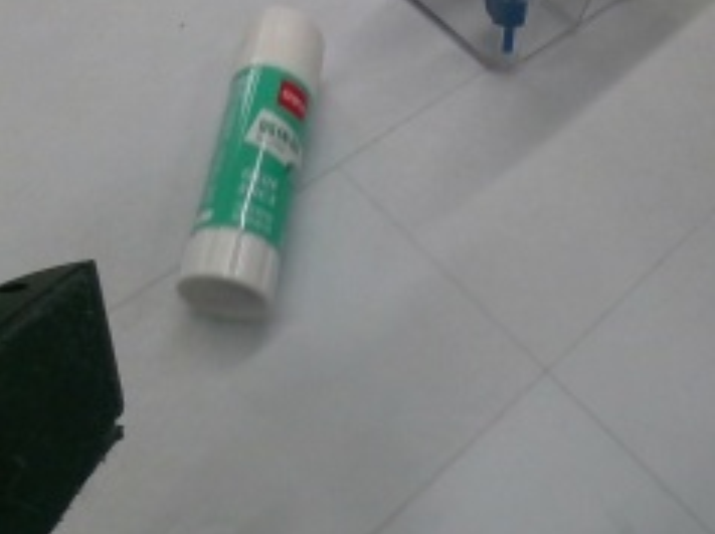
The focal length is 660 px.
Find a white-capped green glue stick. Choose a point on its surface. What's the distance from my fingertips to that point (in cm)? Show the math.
Where the fingertips would meet: pixel (424, 318), depth ~ 10.8 cm
White-capped green glue stick: pixel (227, 279), depth ~ 16.4 cm
Ahead = object depth - fingertip depth = 16.4 - 10.8 = 5.6 cm
Right of the fingertips ~ -4.7 cm
Down from the fingertips ~ -1.2 cm
Straight-line distance = sqrt(ahead**2 + right**2 + down**2) = sqrt(5.6**2 + (-4.7)**2 + (-1.2)**2) = 7.4 cm
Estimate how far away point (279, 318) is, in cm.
18.5
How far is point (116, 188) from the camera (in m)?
0.195
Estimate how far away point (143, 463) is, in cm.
16.5
